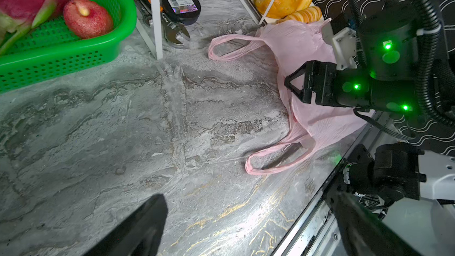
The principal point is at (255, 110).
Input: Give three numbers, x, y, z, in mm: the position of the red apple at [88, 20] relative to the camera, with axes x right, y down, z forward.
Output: [-252, -116, 278]
